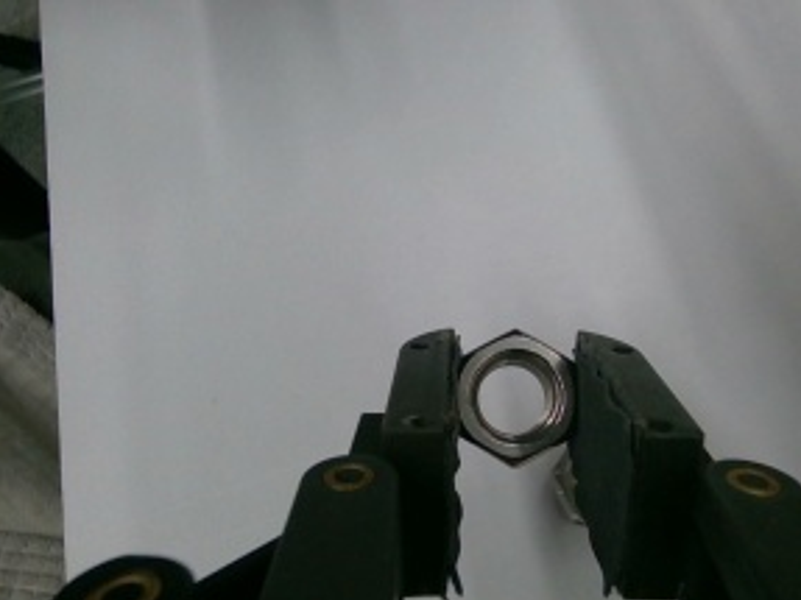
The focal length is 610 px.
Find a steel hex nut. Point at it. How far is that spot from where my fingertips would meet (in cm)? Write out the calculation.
Where the fingertips would meet: pixel (501, 381), depth ≈ 11.2 cm
Steel hex nut: pixel (514, 350), depth ≈ 9.9 cm
Ahead = object depth − fingertip depth = 9.9 − 11.2 = -1.3 cm
Right of the fingertips ≈ 0.1 cm
Down from the fingertips ≈ -0.6 cm
Distance = √(ahead² + right² + down²) = √((-1.3)² + 0.1² + (-0.6)²) = 1.4 cm
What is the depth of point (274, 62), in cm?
18.7
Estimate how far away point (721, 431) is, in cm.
13.6
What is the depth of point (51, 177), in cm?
18.8
